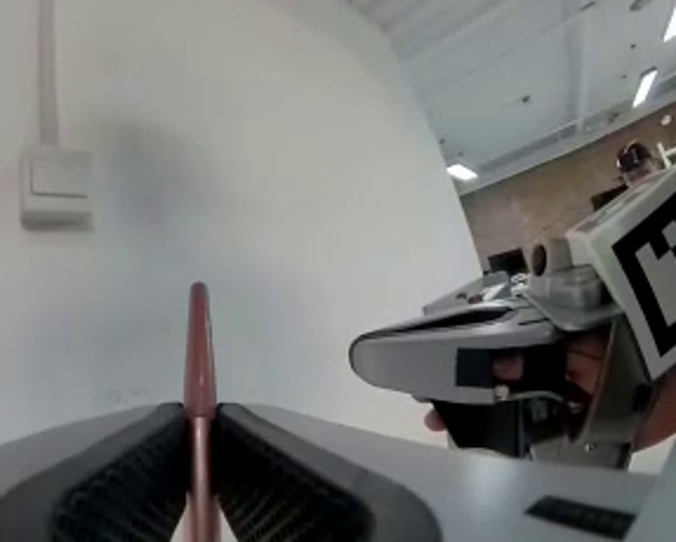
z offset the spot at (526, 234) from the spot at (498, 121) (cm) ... 162.4
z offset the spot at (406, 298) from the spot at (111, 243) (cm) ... 70.1
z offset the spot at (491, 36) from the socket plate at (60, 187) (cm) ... 220.4
